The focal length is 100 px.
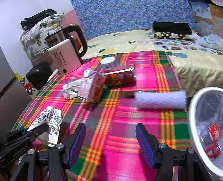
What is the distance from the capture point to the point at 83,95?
22.9cm

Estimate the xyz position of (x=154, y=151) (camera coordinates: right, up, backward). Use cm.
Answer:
(3.6, -4.9, -6.9)

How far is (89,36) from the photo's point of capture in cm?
140.7

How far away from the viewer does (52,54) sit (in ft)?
1.331

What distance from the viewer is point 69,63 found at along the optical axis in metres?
0.453

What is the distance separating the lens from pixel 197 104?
0.622ft

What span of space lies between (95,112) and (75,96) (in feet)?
0.338

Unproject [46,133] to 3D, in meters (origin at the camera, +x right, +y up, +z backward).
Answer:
(-0.137, -0.088, -0.172)

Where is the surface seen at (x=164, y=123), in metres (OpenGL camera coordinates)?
(0.101, -0.062, -0.174)

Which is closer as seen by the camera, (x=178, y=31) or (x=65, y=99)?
(x=65, y=99)

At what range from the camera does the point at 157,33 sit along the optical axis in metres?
0.853

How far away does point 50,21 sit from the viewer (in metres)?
0.783

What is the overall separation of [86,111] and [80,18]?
5.063ft

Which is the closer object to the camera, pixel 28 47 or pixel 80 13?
pixel 28 47

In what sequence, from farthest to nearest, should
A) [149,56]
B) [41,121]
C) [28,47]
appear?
[28,47], [149,56], [41,121]

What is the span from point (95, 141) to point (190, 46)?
942 mm

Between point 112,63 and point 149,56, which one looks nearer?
point 112,63

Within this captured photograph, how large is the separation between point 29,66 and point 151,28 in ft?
5.535

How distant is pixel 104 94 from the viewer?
283 millimetres

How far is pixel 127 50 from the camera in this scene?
717 mm

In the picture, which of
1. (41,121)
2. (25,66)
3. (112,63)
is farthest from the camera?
(25,66)

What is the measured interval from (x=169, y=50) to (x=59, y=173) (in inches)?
30.58

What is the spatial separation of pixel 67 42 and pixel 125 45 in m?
0.547
